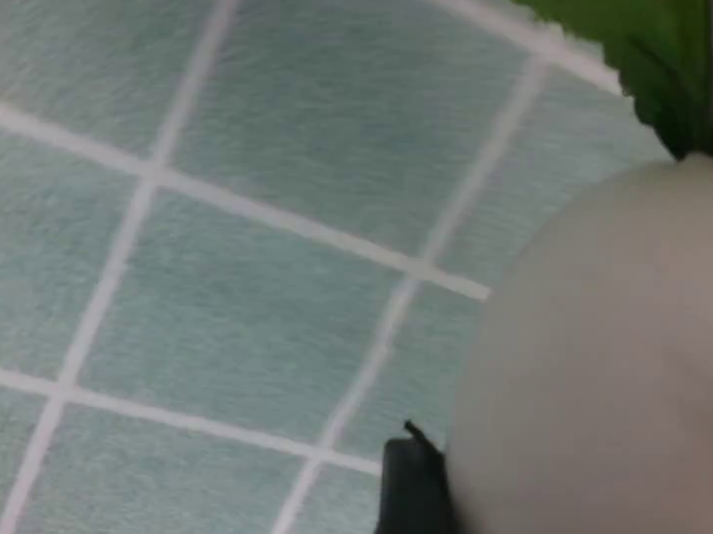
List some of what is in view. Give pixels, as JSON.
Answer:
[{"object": "white radish", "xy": [684, 411]}]

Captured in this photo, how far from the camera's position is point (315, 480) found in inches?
6.76

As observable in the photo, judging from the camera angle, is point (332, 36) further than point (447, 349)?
No

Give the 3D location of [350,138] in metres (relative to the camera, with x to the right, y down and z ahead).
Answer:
(-0.001, -0.021, 0.144)

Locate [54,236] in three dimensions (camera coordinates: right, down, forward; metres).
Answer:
(-0.047, -0.005, 0.136)

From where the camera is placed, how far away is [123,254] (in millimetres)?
141

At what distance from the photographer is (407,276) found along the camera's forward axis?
159 millimetres

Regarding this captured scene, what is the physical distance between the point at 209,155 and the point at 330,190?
0.021m

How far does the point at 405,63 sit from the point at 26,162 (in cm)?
6.0

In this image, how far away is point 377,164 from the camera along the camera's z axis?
14.7cm

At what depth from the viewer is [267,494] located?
0.557 feet

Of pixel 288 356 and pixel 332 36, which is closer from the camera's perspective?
pixel 332 36

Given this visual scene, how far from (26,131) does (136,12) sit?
24 mm

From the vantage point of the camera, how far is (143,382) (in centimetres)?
15.2

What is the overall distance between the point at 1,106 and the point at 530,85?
83 mm

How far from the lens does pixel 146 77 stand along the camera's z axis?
5.13 inches

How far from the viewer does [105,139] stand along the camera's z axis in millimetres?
132

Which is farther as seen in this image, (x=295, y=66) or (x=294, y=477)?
(x=294, y=477)
